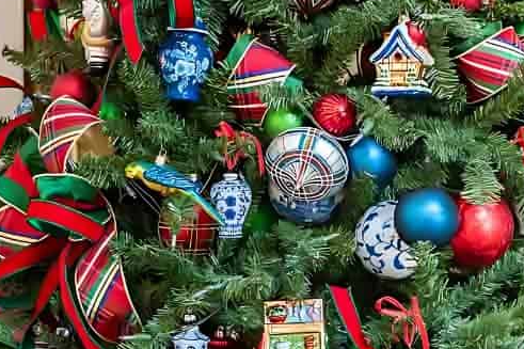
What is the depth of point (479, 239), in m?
2.03
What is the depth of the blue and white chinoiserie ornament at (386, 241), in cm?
202.3
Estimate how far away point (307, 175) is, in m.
2.03
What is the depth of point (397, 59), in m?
2.05
